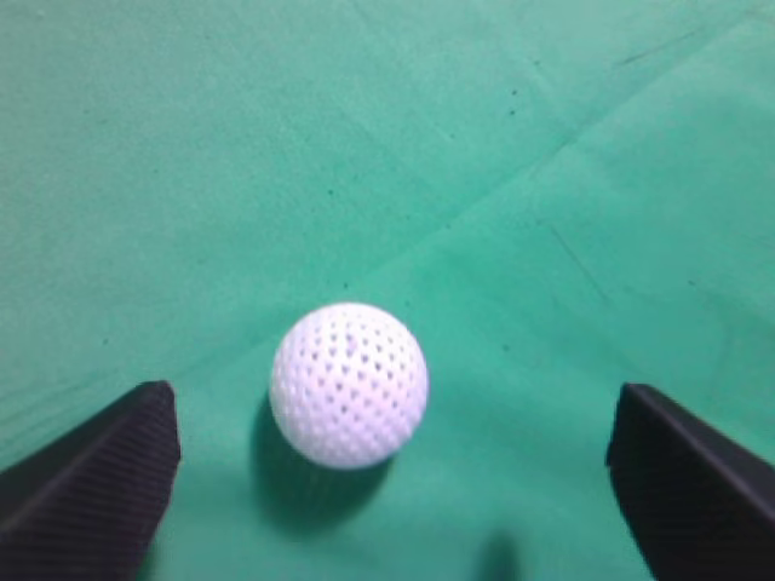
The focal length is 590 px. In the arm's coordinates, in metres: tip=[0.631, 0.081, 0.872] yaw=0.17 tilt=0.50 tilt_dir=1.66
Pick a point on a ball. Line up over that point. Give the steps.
Ball: at (348, 392)
Spot straight below the gripper: (395, 419)
Gap right in the picture ≈ -0.011 m
Gap up in the picture ≈ 0.006 m
Picture right, in the arm's axes = (cos(yaw), sin(yaw)) = (cos(0.17), sin(0.17)) = (0.986, 0.169)
Picture up, in the arm's axes = (-sin(yaw), cos(yaw)) = (-0.169, 0.986)
Move = gap right * picture right + gap up * picture up = -0.011 * (0.986, 0.169) + 0.006 * (-0.169, 0.986) = (-0.012, 0.004) m
New position = tip + move = (0.631, 0.081) + (-0.012, 0.004) = (0.619, 0.085) m
Length of the move = sqrt((-0.012)^2 + 0.004^2) = 0.013 m
Lined up before moving (within 0.02 m)? 0.013 < 0.02, so yes
